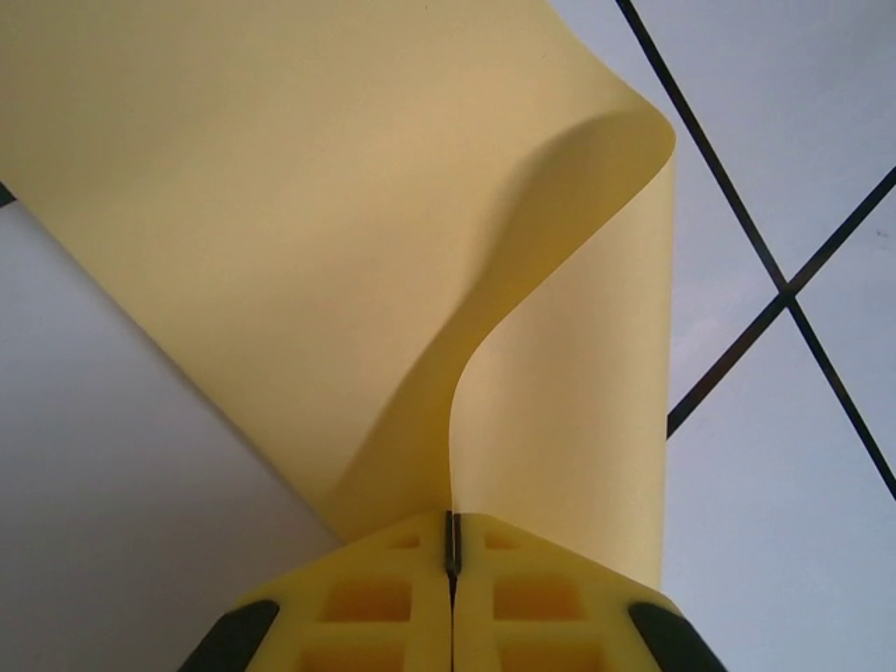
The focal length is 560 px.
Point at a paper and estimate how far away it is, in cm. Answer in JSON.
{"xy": [384, 217], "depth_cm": 9.4}
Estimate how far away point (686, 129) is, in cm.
12.3
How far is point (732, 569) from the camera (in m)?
0.122
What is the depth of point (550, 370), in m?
0.101
